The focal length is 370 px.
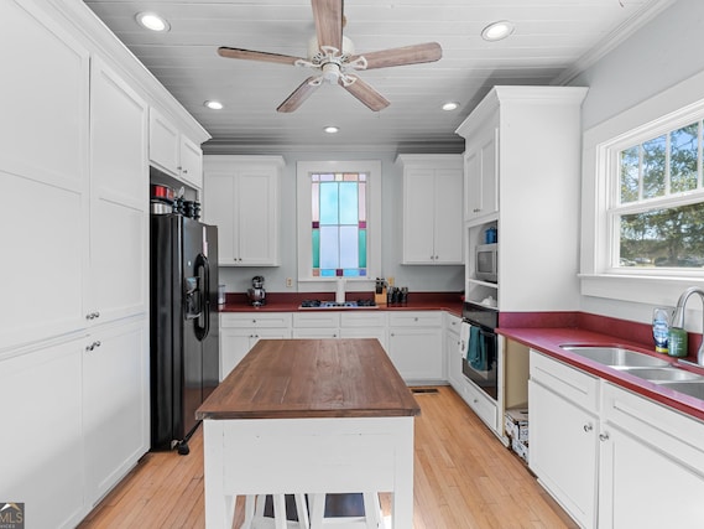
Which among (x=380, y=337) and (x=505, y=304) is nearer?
(x=505, y=304)

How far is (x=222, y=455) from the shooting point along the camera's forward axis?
47.4 inches

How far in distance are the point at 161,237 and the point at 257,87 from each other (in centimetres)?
144

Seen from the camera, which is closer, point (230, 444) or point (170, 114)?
point (230, 444)

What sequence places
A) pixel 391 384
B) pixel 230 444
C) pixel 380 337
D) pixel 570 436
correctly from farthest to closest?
pixel 380 337 > pixel 570 436 > pixel 391 384 > pixel 230 444

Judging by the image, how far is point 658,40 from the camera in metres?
2.08

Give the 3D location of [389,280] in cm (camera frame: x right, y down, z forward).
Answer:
(44, 19, 447)

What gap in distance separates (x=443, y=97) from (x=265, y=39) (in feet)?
5.29

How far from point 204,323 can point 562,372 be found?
8.00 ft

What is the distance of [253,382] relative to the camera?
1496mm

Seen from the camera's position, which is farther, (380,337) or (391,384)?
(380,337)

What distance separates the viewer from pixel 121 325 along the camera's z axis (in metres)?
2.12

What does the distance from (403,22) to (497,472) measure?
9.24 ft

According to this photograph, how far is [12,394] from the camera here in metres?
1.36

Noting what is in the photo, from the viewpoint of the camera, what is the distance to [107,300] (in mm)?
1975

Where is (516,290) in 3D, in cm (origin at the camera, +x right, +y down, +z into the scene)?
(120, 19, 273)

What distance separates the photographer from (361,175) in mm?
4501

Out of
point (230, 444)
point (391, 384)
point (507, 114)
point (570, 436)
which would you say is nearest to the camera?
point (230, 444)

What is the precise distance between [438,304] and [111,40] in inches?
147

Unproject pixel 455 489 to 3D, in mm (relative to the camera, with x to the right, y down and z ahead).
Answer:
(603, 1312, 2164)

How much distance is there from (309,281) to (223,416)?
328 centimetres

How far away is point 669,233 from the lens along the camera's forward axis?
6.90ft

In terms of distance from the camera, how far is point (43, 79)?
1517 millimetres
